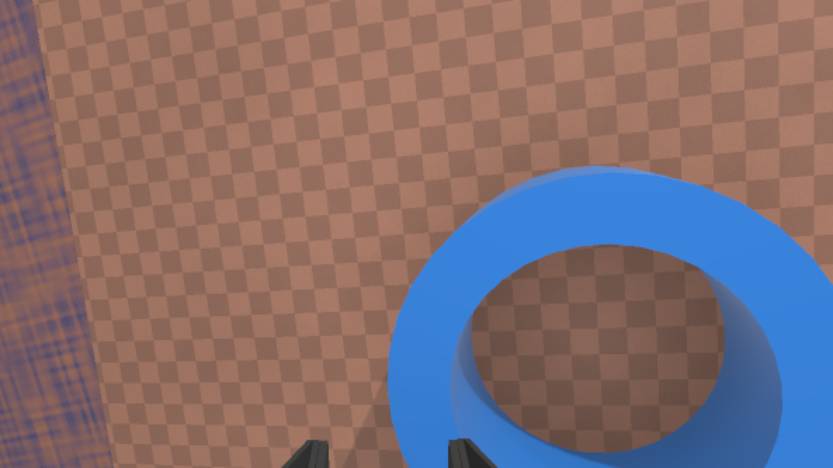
How far would the fingers have to move in a straight line to touch the roll of tape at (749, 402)? Answer in m. No need to be exact. Digits only. 0.10
How far back from the lens is the surface at (54, 212)? Answer in m. No need to be exact. Digits only. 0.24
Before approaching the surface at (54, 212), how far must I move horizontally and vertically to be lined up? Answer in m. No need to be exact. Digits only. Positive means right and down. -0.13, -0.04
